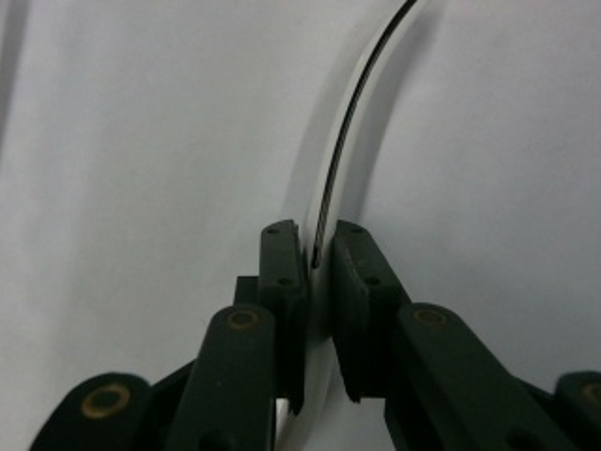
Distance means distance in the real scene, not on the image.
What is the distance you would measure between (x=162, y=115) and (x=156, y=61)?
0.052 ft

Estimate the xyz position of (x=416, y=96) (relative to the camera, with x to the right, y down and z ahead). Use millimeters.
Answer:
(29, -33, 106)

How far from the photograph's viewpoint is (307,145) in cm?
11.2

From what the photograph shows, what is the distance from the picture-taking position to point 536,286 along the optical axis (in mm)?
105

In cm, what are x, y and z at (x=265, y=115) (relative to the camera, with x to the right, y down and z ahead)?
(-1.0, -3.1, 11.3)

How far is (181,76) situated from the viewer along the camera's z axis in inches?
4.56

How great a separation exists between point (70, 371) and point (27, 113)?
0.278 ft

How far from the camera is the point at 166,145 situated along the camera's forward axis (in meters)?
0.118

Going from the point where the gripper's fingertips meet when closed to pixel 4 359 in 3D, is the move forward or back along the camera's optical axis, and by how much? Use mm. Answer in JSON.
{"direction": "forward", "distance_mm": 20}

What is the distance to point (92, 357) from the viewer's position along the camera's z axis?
0.128m

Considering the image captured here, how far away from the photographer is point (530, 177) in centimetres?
10.4

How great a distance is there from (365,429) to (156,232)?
0.080 meters

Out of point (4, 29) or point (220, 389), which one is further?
point (4, 29)

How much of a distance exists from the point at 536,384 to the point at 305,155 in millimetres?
84

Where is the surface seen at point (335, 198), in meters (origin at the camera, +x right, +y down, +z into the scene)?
(0.008, -0.007, 0.099)

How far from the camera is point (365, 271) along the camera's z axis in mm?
77

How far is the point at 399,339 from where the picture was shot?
0.069 metres

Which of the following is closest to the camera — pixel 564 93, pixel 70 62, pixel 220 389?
pixel 220 389

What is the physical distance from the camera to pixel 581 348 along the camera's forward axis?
10.5cm

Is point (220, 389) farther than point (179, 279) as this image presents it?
No

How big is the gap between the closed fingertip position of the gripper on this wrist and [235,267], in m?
0.023

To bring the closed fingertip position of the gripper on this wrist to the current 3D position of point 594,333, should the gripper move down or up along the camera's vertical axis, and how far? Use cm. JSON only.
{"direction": "down", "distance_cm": 1.9}

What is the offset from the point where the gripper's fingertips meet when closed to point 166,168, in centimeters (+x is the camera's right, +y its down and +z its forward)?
(-4.3, -2.5, 0.5)

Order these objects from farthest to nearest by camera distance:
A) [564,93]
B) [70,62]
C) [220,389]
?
[70,62], [564,93], [220,389]

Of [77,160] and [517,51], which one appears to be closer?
[517,51]

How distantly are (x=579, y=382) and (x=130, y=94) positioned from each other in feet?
0.407
